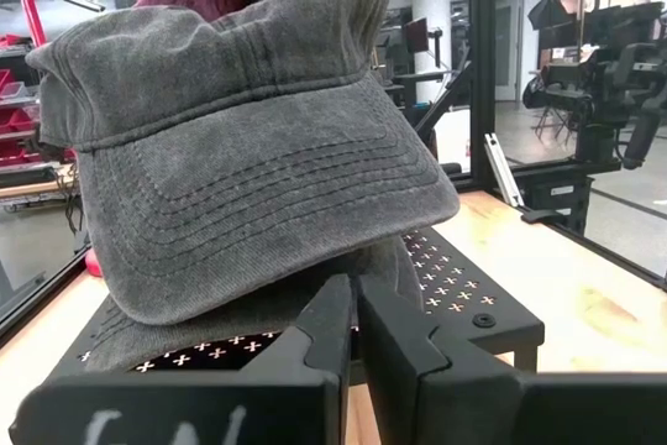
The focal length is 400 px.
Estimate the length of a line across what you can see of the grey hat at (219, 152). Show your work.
Real span ≈ 13.3 cm
Edges: (84, 202), (384, 92)
Span in pixels = √((384 - 84)² + (202 - 92)²) = 320 px
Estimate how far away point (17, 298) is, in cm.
245.3
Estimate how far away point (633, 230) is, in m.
2.436
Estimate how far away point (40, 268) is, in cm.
284.1
